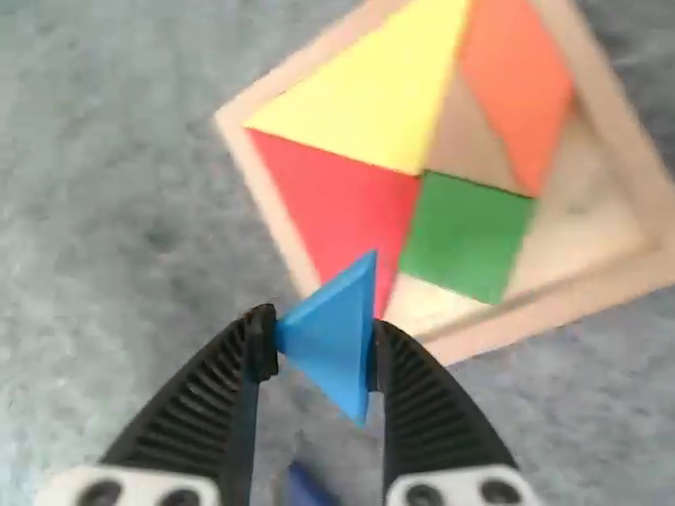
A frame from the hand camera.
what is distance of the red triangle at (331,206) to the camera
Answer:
19.7 centimeters.
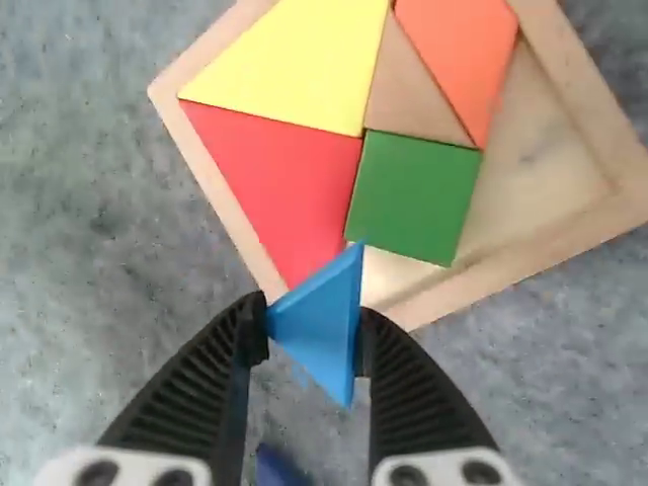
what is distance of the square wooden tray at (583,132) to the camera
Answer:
14.6 centimeters.
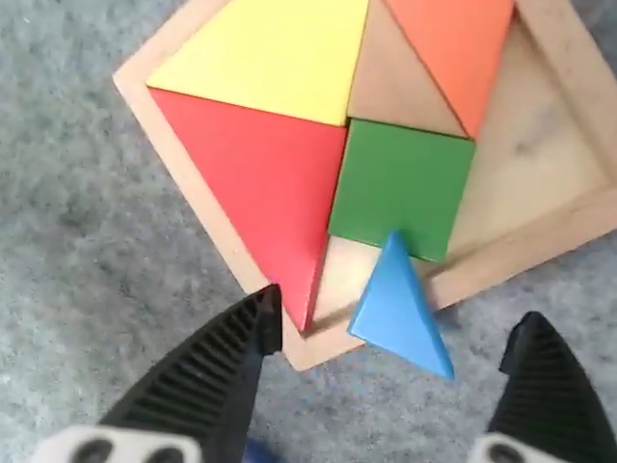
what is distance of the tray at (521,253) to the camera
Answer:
14.4 centimeters.
